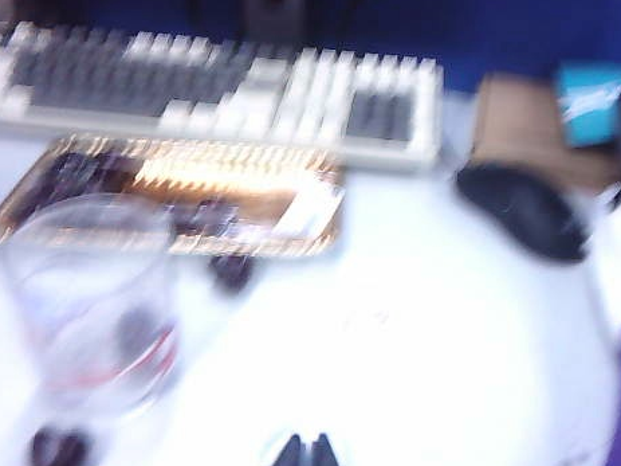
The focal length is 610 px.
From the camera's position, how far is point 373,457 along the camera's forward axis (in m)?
0.320

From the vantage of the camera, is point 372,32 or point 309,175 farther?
point 372,32

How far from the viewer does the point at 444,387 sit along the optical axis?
13.96 inches

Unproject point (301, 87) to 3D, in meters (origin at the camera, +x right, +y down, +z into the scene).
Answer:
(-0.009, -0.138, 0.578)

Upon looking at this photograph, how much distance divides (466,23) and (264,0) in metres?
0.209

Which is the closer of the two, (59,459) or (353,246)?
(59,459)

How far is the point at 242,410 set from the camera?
13.50 inches

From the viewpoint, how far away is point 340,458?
319mm

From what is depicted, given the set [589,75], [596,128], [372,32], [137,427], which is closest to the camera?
[137,427]

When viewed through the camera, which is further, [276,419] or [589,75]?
[589,75]

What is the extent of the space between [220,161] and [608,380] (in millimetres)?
326

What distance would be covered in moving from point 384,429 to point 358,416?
0.61 inches

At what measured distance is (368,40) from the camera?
0.654 m

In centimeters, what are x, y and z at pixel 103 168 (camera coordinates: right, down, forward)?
(-16.0, -5.1, 49.0)

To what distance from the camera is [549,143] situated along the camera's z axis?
0.533 m

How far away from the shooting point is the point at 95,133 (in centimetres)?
54.7

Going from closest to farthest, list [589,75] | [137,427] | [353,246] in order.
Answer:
[137,427] → [353,246] → [589,75]

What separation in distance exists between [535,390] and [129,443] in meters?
0.225

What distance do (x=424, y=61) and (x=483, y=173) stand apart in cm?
21.9

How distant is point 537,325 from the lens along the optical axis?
0.393 meters

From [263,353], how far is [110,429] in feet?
0.295

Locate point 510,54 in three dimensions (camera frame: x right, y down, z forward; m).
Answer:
(0.212, -0.189, 0.625)

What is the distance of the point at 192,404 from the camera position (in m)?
0.346
